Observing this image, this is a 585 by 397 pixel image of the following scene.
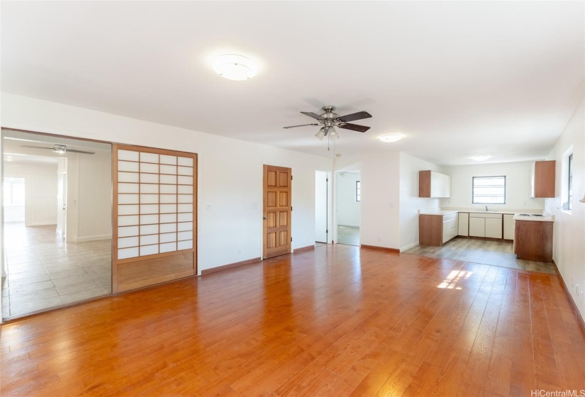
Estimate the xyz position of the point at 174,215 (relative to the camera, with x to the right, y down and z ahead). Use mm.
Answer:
(-1935, 274, 4500)

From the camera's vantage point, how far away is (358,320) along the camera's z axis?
3002 millimetres

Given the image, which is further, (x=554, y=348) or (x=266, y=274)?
(x=266, y=274)

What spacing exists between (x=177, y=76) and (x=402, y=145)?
4.73 meters

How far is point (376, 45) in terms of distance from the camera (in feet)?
6.42

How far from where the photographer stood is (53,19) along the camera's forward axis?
1722 millimetres

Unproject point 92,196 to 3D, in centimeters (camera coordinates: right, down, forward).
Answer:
(-593, -7, 811)

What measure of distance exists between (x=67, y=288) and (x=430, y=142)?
21.5 feet

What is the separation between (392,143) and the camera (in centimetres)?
556

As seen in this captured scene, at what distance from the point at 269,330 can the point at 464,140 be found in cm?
484

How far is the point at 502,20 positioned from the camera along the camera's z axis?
1.67 metres

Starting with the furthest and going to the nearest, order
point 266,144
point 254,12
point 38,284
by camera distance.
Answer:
point 266,144 > point 38,284 > point 254,12

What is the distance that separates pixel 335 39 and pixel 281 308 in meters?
2.87

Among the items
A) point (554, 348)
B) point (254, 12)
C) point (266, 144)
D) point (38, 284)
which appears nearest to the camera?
point (254, 12)

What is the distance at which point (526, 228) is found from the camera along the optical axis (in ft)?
19.0

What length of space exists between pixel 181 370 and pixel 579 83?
4321mm

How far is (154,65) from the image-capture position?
91.0 inches

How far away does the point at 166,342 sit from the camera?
2.56 m

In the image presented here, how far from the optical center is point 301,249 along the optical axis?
22.2ft

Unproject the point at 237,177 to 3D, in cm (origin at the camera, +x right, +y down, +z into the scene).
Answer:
(-108, -41, 532)

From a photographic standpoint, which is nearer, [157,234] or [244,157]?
[157,234]

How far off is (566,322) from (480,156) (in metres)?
5.18

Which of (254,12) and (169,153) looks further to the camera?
(169,153)
